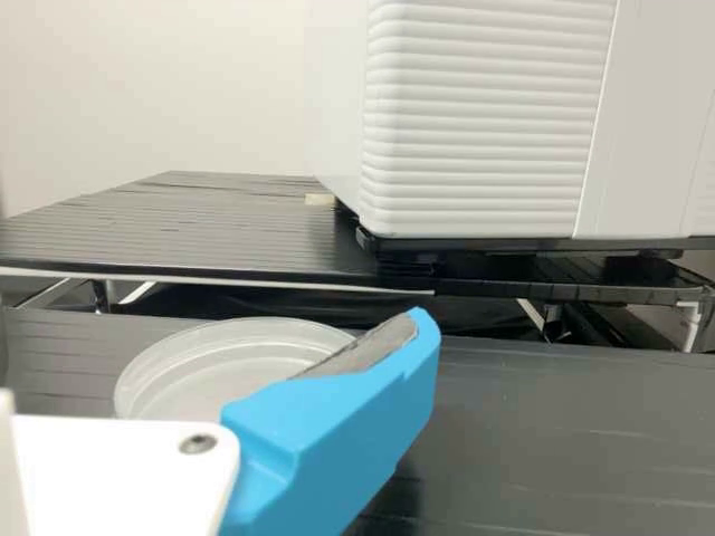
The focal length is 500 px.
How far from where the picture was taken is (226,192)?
0.72m

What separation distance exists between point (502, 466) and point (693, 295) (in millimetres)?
273

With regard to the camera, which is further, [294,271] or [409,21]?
[294,271]

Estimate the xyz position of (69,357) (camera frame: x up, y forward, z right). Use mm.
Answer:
(-41, 227, -129)

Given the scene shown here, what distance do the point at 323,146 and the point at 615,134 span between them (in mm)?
277

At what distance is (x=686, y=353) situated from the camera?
0.828ft

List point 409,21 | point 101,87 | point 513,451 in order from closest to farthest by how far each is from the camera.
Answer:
point 513,451
point 409,21
point 101,87

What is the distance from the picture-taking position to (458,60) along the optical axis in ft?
0.89

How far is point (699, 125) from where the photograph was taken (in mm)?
293

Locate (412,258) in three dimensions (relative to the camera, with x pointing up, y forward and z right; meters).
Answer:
(0.006, 0.397, 0.044)

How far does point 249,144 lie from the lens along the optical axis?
0.94 metres

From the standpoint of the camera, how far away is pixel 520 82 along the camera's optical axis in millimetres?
278

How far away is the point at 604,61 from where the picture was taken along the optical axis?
27.7 cm

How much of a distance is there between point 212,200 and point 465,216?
0.44 meters

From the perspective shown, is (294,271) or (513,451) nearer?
(513,451)

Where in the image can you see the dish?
(225, 363)

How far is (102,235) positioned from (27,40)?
27.46 inches

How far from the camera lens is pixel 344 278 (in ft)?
1.22
